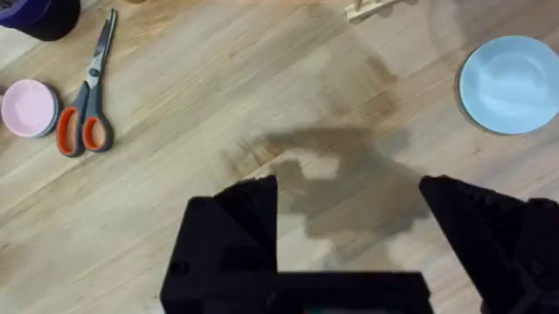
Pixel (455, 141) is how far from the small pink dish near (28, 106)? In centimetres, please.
~56.5 centimetres
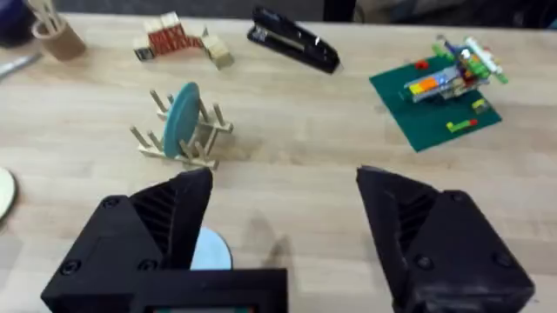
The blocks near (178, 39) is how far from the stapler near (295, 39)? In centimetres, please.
~21.5 centimetres
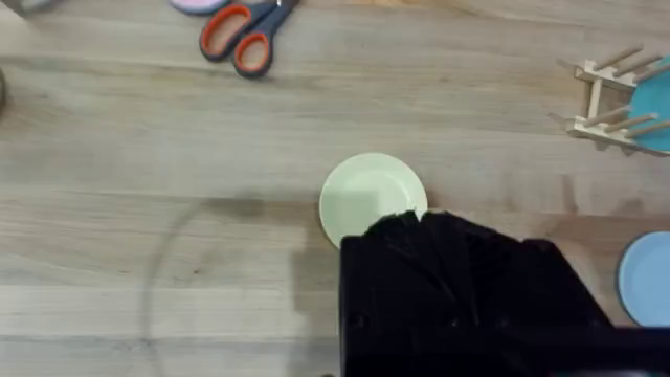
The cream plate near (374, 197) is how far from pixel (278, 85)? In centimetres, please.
~15.8 centimetres
